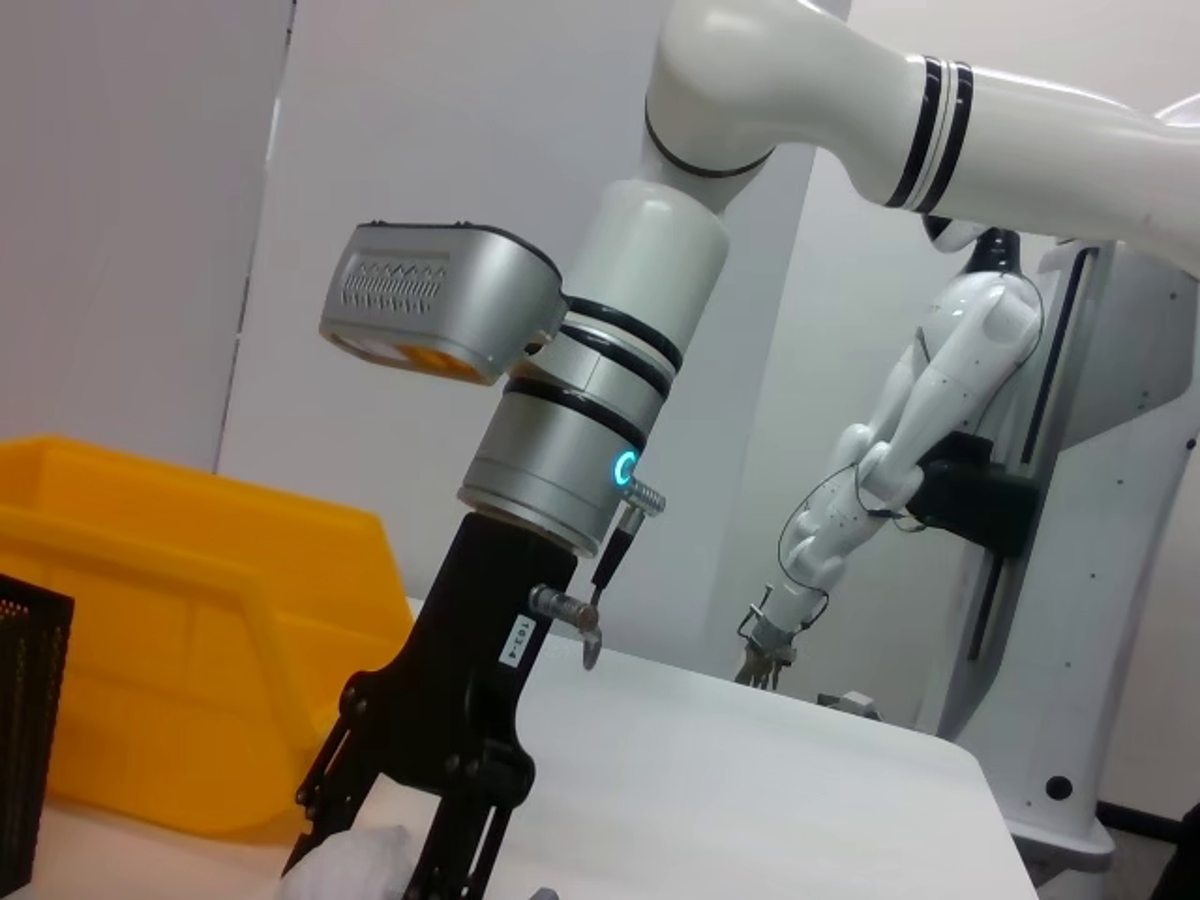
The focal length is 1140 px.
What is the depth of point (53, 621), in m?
0.396
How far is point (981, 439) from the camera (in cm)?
193.9
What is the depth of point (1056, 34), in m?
2.496
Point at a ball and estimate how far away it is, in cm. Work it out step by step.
Pixel: (364, 867)
Edges: (299, 862), (413, 862)
Size in pixels = 413 - 299 = 114 px
Actual size ≈ 3.8 cm
Distance = focal length * actual size / size in pixels = 1140 * 3.8 / 114 = 38.0 cm
